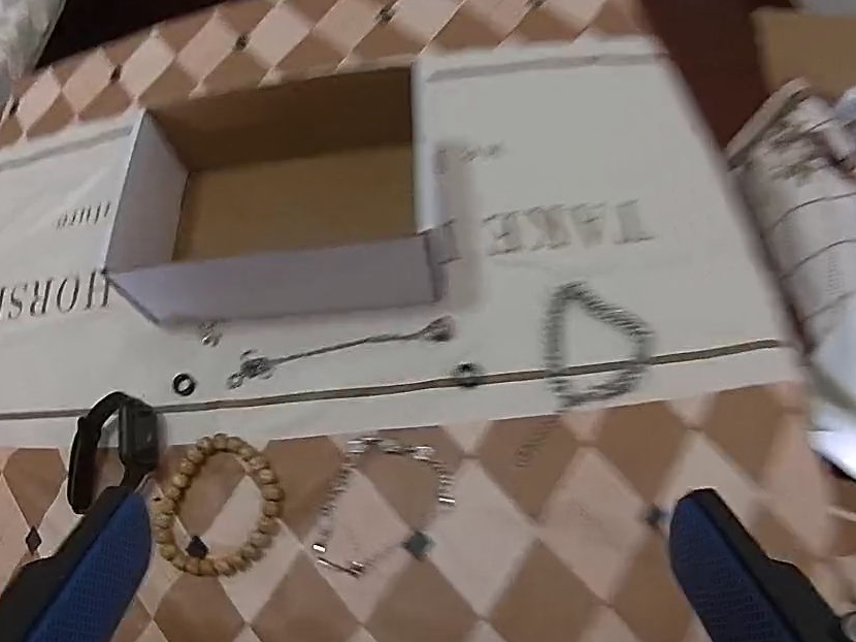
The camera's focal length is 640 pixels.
For the shallow cardboard box @ (x=267, y=200), is its width over 9.8 inches? (Y/N) Answer: N
